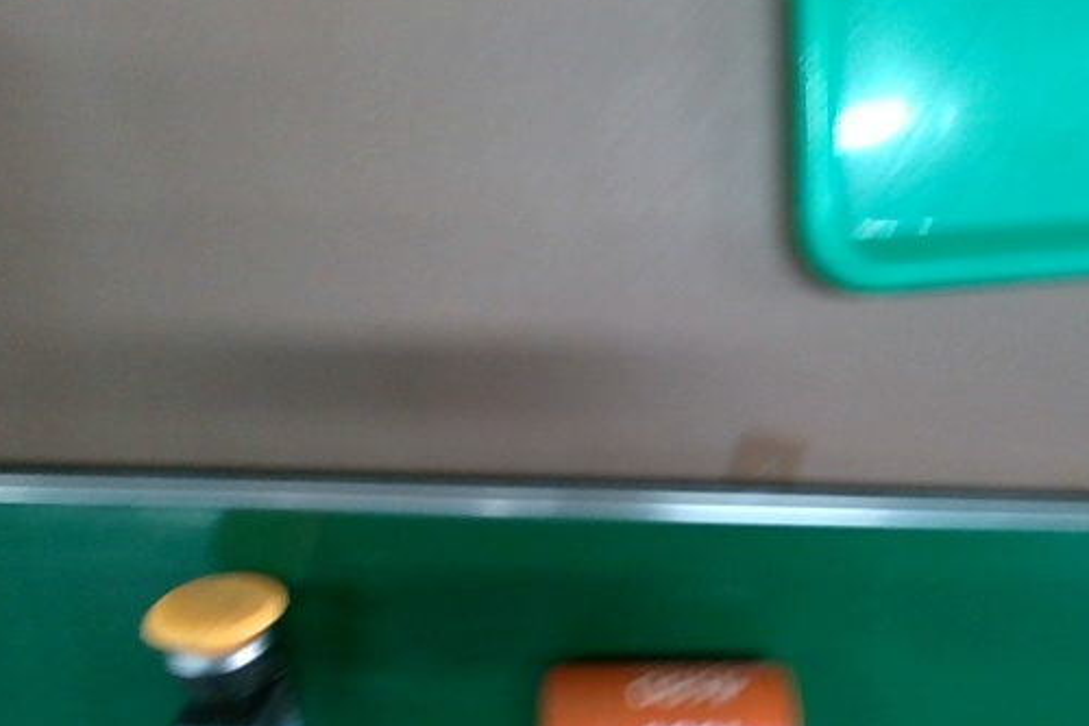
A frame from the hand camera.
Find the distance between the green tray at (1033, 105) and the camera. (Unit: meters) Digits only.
0.321
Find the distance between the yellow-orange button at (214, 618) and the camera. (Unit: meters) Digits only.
0.261
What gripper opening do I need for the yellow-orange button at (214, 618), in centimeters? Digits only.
4.1
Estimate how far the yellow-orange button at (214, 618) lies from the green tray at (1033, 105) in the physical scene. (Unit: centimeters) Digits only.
34.5
